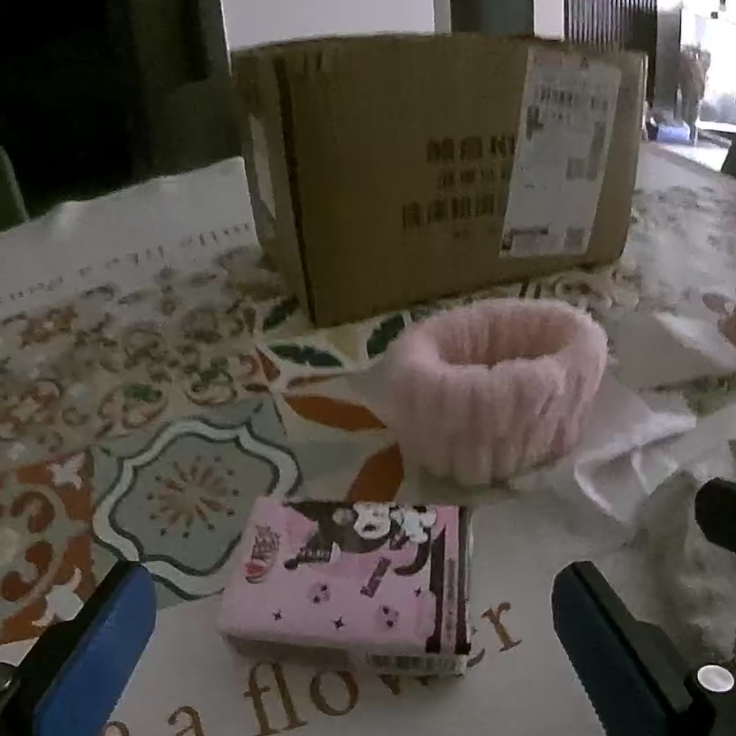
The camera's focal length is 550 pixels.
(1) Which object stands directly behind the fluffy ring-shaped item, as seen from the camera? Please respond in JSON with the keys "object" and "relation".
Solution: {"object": "cardboard box", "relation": "behind the fluffy ring-shaped item"}
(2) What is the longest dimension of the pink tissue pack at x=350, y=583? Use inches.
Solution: 2.7 inches
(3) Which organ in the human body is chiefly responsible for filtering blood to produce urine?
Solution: The kidney
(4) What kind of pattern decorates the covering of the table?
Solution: The covering has a colourful pattern of ornate, tile-like floral motifs.
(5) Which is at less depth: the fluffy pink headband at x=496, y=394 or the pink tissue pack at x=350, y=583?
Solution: the pink tissue pack
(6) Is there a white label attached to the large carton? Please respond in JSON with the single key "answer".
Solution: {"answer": "yes"}
